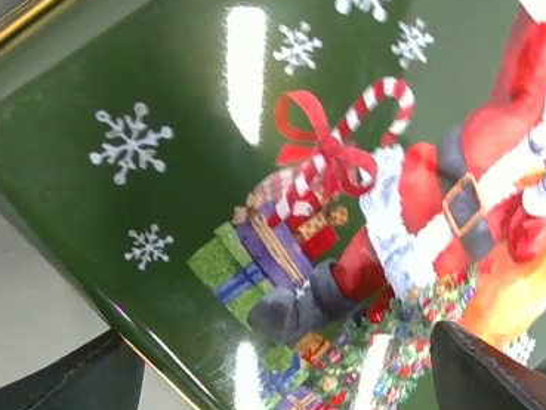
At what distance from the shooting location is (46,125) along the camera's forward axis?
0.315 feet

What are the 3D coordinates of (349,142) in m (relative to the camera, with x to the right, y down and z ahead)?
(0.016, -0.013, 0.120)

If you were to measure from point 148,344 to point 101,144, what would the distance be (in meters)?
0.042

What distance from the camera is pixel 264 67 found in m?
0.108

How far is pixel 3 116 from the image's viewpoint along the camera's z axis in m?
0.093

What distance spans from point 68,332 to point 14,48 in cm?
10.5

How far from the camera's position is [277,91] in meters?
0.110

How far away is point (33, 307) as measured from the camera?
0.168 m

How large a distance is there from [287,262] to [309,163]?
2.2 cm

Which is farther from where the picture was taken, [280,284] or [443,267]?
[443,267]

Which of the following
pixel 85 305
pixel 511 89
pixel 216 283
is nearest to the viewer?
pixel 216 283

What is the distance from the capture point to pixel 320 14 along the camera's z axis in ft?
0.358

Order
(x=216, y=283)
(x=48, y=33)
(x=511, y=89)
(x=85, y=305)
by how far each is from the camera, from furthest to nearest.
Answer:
1. (x=85, y=305)
2. (x=511, y=89)
3. (x=216, y=283)
4. (x=48, y=33)

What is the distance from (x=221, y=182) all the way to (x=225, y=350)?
0.124 ft

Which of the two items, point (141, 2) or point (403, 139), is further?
point (403, 139)

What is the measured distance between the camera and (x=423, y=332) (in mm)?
150

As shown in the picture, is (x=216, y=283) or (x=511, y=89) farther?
(x=511, y=89)

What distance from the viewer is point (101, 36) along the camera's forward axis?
0.312 feet

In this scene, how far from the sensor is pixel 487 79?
0.133m

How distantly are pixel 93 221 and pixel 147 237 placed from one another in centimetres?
1.0

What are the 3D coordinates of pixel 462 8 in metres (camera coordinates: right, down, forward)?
(0.039, -0.041, 0.124)

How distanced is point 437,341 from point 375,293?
2.3cm

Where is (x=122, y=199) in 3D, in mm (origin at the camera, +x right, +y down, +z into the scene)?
(-27, -1, 104)
